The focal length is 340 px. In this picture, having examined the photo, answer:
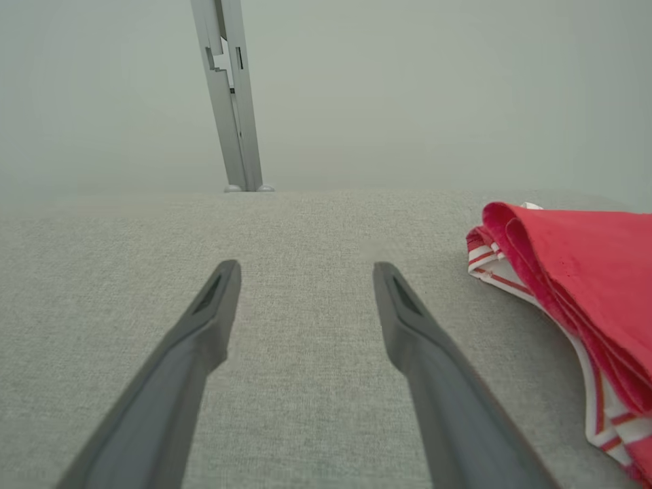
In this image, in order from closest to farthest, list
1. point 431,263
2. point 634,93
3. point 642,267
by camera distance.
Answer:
point 642,267 < point 431,263 < point 634,93

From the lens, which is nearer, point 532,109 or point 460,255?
point 460,255

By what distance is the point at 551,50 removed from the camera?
1.931 ft

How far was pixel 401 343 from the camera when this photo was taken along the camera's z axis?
0.09 meters

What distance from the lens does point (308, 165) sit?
69.7 centimetres

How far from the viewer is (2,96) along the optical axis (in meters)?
0.59

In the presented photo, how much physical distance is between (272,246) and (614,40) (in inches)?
27.28

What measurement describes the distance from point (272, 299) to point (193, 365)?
17.8cm

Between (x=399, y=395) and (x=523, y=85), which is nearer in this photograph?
(x=399, y=395)

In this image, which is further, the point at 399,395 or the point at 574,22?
the point at 574,22

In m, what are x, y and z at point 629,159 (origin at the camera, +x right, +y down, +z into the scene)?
(0.605, -0.171, 0.704)

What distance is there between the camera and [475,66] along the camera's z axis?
0.60 meters

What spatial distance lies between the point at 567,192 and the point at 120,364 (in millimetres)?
499

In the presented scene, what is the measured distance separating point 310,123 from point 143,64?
32.2cm

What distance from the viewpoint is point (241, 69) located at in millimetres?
589

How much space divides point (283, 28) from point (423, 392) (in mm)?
631

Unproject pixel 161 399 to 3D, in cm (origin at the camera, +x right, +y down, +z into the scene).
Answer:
(-3.1, 3.0, 6.1)

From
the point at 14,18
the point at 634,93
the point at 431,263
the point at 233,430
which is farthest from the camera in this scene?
the point at 634,93

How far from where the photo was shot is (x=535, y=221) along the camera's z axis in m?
0.22

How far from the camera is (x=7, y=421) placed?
0.562 ft

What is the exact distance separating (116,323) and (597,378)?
29.1cm

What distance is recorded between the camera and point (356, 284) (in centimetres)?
26.2

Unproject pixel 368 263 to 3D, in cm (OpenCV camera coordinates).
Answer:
(3.5, 1.6, 28.4)
